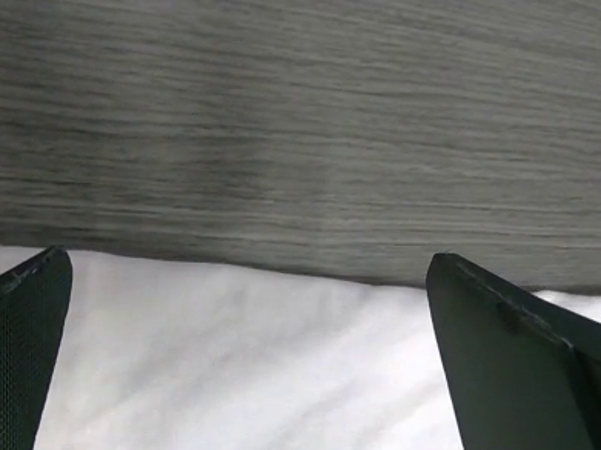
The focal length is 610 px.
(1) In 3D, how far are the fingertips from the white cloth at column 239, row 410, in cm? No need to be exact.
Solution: Looks like 8 cm.
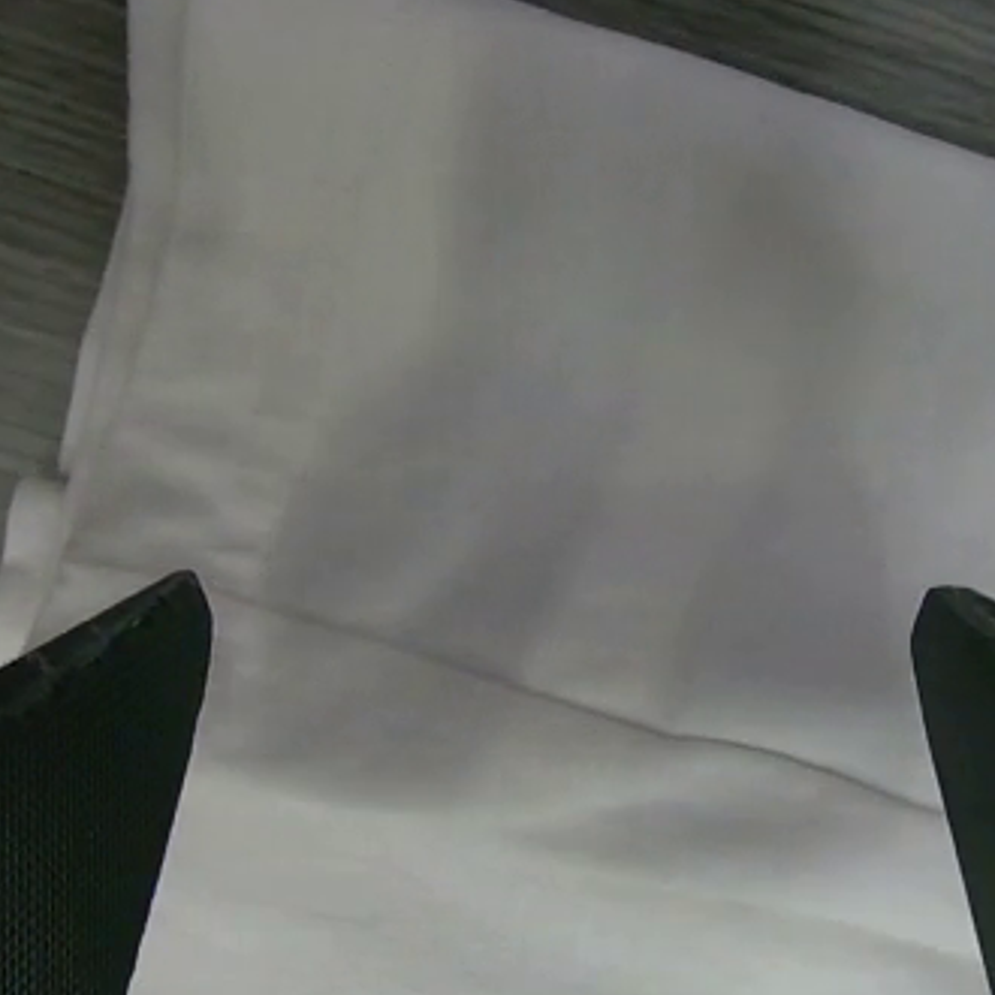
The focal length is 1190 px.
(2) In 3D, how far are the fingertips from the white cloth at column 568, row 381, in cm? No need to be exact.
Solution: Looks like 4 cm.
